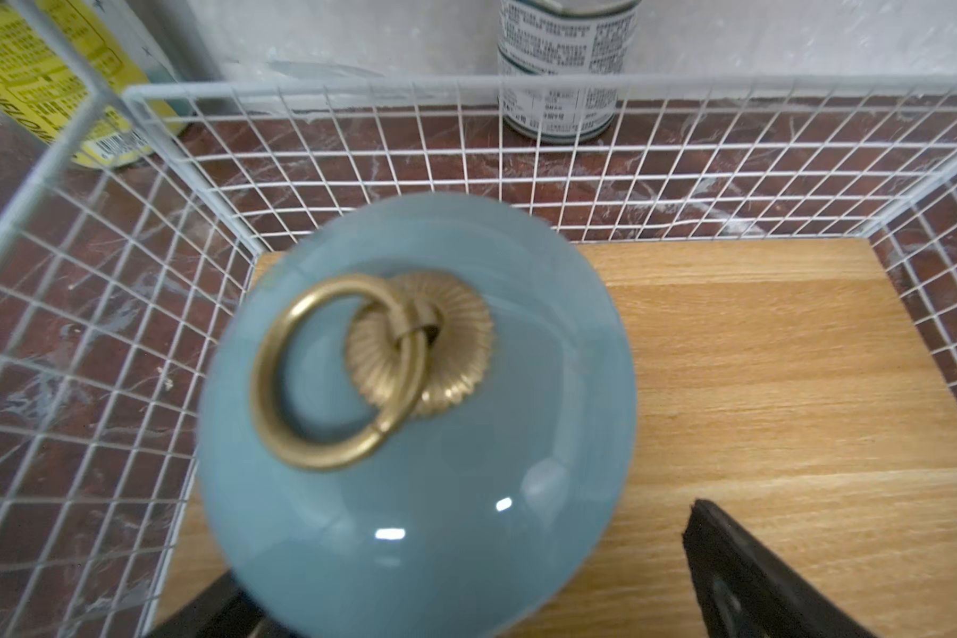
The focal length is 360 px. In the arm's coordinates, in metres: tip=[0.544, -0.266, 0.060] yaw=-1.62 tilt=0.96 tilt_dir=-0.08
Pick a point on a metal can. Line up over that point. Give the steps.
Metal can: at (558, 38)
Spot straight below the gripper: (504, 519)
Offset right in the image ≈ 0.023 m
Offset up in the image ≈ 0.185 m
Image right, in the arm's axes = (cos(yaw), sin(yaw)) = (cos(-1.62), sin(-1.62)) = (-0.049, -0.999)
Image up, in the arm's axes = (-sin(yaw), cos(yaw)) = (0.999, -0.049)
Move = offset right × image right + offset up × image up = 0.023 × (-0.049, -0.999) + 0.185 × (0.999, -0.049) = (0.184, -0.032) m
Target = tip + move = (0.544, -0.266) + (0.184, -0.032) = (0.728, -0.298) m
Distance to move = √(0.184² + (-0.032)²) = 0.187 m
Lined up before moving (within 0.02 m)? 0.187 ≥ 0.02, so no
